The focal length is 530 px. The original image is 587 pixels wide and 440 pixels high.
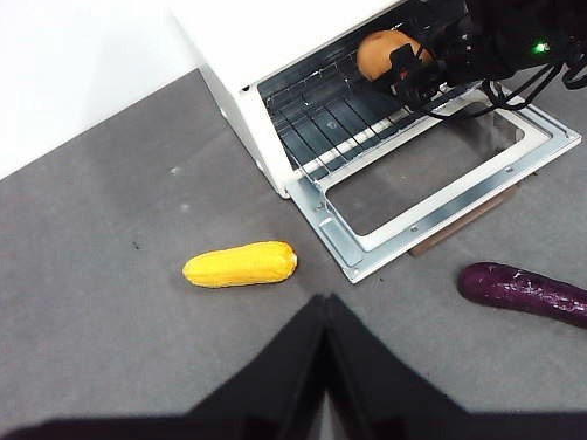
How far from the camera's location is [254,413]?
0.08 m

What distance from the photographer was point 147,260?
671 mm

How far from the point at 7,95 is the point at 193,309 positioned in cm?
42.6

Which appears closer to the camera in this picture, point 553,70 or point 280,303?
point 553,70

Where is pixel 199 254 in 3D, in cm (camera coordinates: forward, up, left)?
(65.5, -4.2, 11.4)

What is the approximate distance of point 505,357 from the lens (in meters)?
0.48

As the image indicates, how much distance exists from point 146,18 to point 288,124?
29.3 cm

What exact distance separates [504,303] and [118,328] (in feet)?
1.38

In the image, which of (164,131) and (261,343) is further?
(164,131)

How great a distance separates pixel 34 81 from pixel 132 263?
316mm

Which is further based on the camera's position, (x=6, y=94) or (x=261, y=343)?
(x=6, y=94)

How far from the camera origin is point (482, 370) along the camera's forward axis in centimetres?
48.4

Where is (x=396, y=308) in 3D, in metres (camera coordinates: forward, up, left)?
(0.541, -0.091, -0.106)

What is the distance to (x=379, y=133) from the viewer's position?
0.63 metres

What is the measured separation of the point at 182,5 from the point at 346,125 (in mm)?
232

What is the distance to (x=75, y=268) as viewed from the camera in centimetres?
69.8

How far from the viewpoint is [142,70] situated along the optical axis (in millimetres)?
840

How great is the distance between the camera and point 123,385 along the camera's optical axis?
0.58 m

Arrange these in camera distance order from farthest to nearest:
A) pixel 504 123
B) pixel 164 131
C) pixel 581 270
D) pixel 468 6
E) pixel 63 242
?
pixel 164 131 → pixel 63 242 → pixel 504 123 → pixel 581 270 → pixel 468 6

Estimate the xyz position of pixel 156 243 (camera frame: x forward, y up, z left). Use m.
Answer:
(0.683, -0.030, 0.173)

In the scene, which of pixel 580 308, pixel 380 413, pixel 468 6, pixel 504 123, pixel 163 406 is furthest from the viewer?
pixel 504 123

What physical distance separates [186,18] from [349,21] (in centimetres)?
19.0

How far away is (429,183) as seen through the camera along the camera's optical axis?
0.62m
